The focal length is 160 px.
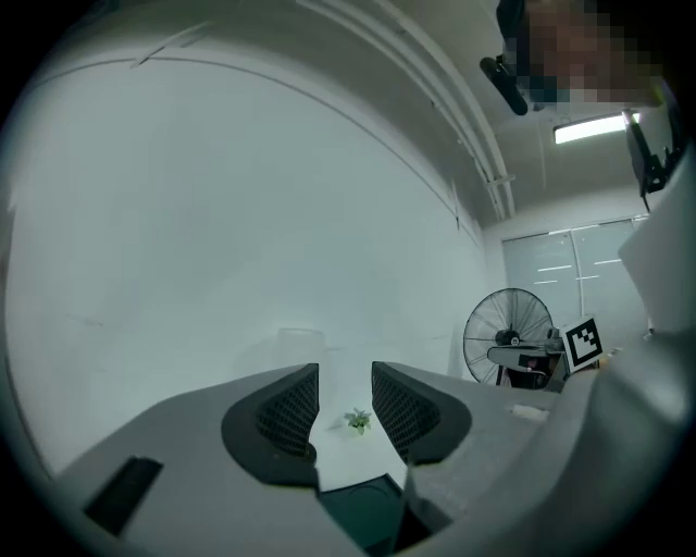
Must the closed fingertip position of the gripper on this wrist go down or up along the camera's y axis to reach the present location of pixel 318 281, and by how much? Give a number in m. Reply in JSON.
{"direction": "up", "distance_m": 0.044}

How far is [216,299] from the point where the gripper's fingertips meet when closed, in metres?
0.422

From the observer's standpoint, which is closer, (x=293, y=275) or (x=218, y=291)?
(x=218, y=291)

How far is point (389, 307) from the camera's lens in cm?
69.7

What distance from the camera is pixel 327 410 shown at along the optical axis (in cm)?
46.9

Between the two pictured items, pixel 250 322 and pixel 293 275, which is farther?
pixel 293 275

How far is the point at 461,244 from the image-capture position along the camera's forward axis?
1.425m

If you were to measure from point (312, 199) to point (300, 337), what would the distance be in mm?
465

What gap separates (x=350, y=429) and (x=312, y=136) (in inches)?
46.01

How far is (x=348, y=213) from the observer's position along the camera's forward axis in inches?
24.85

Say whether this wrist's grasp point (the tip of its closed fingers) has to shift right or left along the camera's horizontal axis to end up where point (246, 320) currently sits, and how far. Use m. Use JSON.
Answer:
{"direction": "left", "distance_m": 0.281}

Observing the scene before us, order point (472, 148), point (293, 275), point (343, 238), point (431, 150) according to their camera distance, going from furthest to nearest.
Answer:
point (431, 150)
point (472, 148)
point (343, 238)
point (293, 275)

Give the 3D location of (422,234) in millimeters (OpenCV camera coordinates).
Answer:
(459, -276, 961)

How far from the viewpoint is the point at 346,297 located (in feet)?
1.885

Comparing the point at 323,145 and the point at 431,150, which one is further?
the point at 431,150

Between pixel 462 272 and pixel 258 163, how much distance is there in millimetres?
1643

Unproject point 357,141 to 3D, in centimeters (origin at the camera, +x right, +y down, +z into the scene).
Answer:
(4.3, -73.2, 73.1)

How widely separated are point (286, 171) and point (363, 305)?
56.3cm

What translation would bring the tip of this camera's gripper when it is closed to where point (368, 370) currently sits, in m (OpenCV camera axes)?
(0.065, 0.304, 0.476)

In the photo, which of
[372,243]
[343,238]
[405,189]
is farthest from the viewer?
[405,189]

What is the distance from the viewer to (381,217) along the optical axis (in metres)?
0.744

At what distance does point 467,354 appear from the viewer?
101.0 centimetres

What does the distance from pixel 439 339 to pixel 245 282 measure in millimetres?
1083

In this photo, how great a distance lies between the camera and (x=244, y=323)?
384 mm

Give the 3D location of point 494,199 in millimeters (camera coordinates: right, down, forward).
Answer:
(2012, -1096, 1709)

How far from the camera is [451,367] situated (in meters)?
1.018

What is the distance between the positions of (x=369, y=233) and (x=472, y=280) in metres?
1.501
